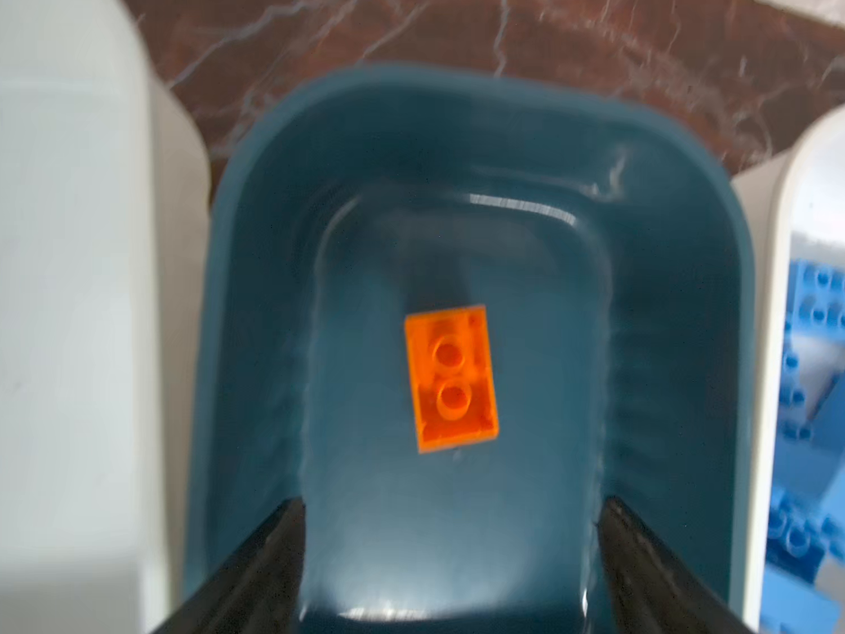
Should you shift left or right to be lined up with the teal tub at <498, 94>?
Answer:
Right for the teal tub at <498, 94>.
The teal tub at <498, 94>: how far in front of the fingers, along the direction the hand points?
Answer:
0.061 m or so.
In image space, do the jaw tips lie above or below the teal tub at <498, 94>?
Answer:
The jaw tips appear below the teal tub at <498, 94> in the image.
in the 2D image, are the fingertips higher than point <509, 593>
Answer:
Yes.
